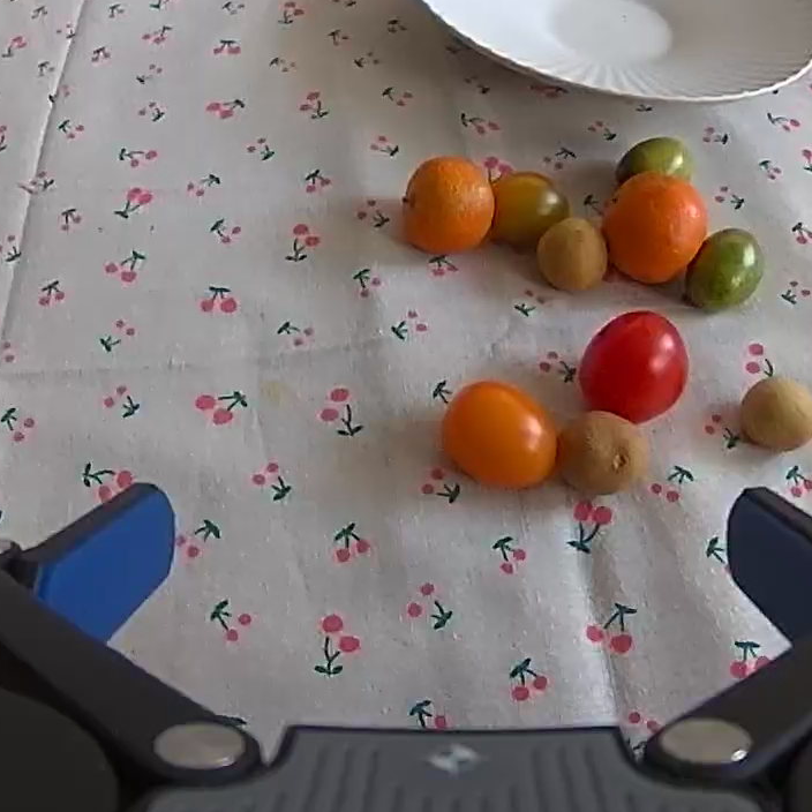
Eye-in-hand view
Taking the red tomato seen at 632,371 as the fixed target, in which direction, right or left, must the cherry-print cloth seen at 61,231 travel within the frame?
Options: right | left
right
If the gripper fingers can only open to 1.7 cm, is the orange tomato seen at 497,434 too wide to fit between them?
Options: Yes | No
Yes
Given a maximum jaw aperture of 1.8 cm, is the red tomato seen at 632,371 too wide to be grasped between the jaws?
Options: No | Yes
Yes
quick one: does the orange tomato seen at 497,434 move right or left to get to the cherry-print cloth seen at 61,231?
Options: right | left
left
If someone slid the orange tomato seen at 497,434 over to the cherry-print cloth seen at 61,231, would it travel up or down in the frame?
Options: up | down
up
